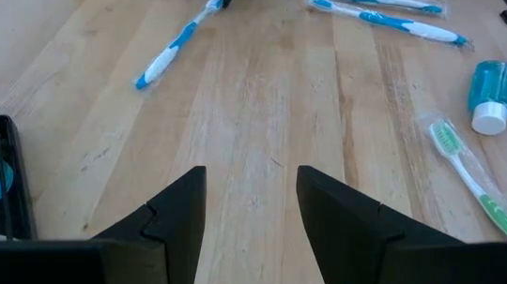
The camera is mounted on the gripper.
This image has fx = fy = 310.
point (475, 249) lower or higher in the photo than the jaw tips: Lower
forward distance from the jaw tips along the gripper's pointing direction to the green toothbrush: 12.9 cm
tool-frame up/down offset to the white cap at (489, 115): 2.7 cm down
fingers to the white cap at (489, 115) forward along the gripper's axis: 14.8 cm
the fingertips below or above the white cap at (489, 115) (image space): Below
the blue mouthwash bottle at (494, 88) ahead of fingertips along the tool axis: 17.4 cm
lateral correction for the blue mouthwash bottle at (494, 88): Right
